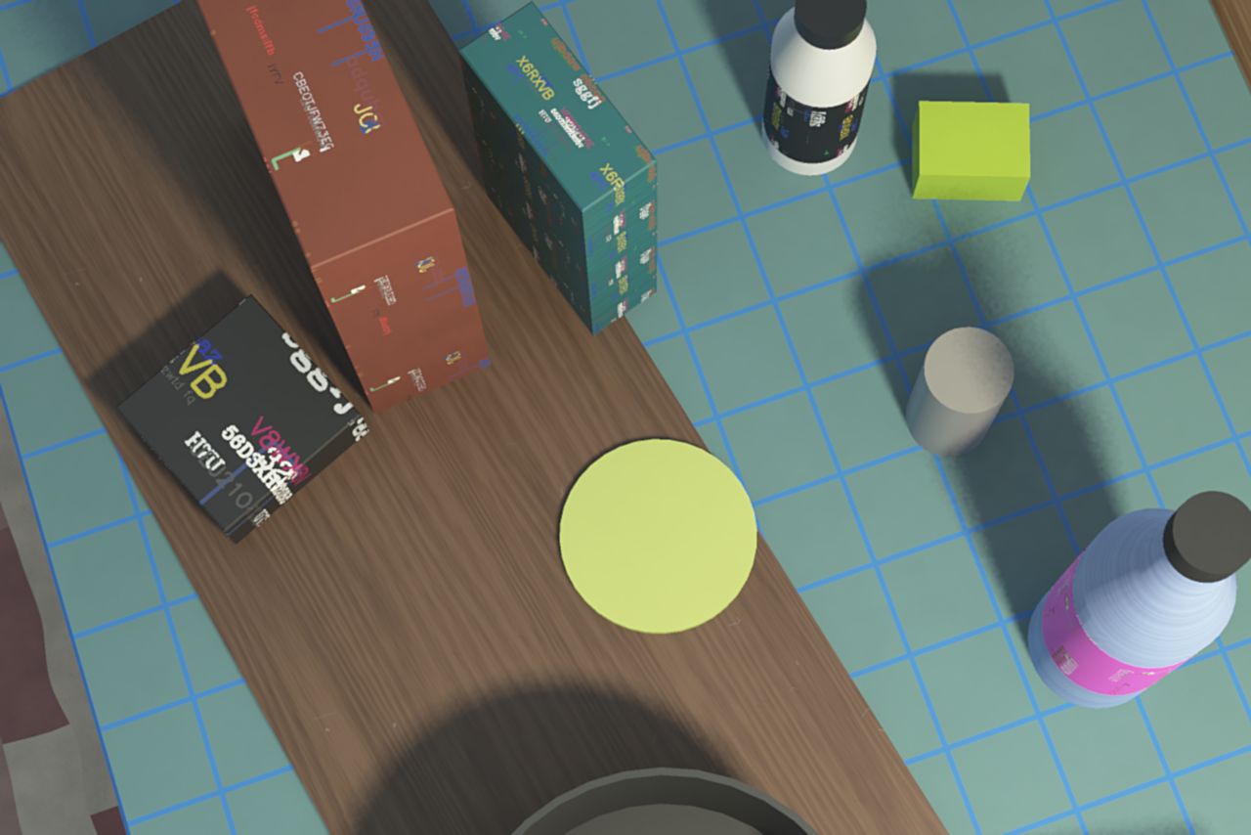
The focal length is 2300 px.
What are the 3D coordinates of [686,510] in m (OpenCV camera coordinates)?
(0.028, 0.042, 1.047)

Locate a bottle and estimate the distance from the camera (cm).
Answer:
(1141, 599), 86.9 cm

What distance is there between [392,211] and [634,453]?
0.745 ft

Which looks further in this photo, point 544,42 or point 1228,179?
point 1228,179

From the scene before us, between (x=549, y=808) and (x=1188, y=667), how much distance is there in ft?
1.00

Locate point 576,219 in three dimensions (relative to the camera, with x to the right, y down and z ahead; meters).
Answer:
(-0.020, -0.080, 0.933)

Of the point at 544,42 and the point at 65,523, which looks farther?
the point at 65,523

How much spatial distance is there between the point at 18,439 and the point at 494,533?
0.23 metres

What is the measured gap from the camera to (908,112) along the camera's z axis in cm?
110.3

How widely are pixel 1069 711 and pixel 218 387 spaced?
1.338ft

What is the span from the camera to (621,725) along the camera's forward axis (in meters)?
1.03

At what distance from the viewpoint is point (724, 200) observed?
1092 mm

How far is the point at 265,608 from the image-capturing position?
3.417ft

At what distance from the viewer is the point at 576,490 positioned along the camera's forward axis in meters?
1.05

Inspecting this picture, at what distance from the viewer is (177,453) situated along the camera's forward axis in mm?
1030

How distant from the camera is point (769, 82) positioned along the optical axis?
3.396ft

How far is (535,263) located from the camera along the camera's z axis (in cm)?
108.3

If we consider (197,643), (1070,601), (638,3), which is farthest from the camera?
(638,3)
